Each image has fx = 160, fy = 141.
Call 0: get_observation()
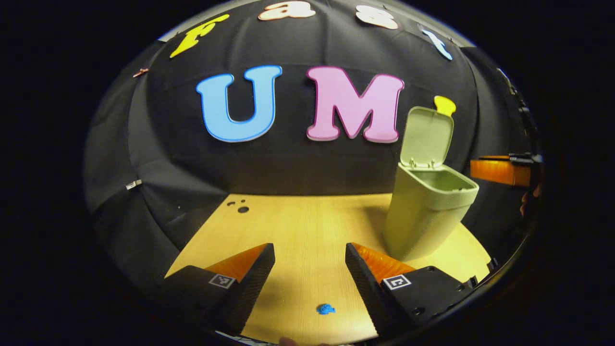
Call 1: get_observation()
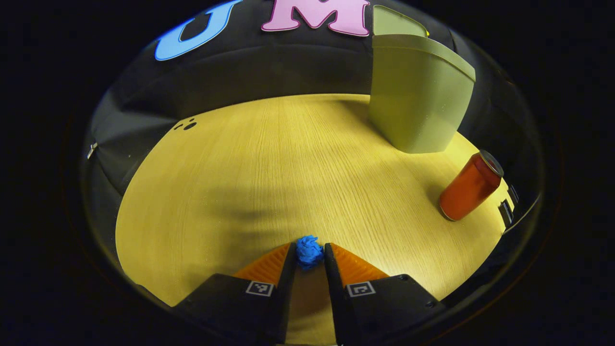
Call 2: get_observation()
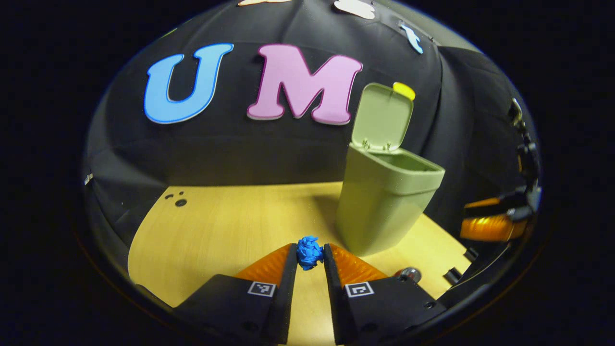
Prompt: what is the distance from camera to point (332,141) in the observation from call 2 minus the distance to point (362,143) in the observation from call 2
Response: approximately 169 millimeters

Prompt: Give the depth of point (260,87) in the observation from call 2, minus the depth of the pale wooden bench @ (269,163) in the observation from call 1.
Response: 116 millimeters

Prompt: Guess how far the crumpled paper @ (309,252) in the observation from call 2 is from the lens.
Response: approximately 125 millimeters

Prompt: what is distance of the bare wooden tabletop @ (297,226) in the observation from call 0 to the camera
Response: approximately 519 millimeters

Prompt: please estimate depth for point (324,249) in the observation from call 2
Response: approximately 131 millimeters

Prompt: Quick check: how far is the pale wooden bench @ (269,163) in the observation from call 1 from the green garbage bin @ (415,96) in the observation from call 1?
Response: approximately 277 millimeters

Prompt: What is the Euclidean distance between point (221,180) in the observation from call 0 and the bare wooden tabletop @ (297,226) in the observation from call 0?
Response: approximately 403 millimeters

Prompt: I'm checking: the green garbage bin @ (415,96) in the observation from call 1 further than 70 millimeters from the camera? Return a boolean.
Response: true

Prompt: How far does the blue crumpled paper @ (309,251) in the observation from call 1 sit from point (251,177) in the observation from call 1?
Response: approximately 151 millimeters

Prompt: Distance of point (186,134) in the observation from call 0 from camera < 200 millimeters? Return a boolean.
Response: false

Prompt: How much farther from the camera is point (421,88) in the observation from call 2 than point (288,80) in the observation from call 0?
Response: 110 millimeters

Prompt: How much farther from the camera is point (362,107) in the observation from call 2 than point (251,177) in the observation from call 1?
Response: 102 millimeters

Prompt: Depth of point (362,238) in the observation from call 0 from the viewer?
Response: approximately 450 millimeters

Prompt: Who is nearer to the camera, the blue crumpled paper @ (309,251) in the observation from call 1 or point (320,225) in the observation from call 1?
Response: the blue crumpled paper @ (309,251) in the observation from call 1

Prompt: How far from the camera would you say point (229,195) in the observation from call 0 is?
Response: approximately 690 millimeters

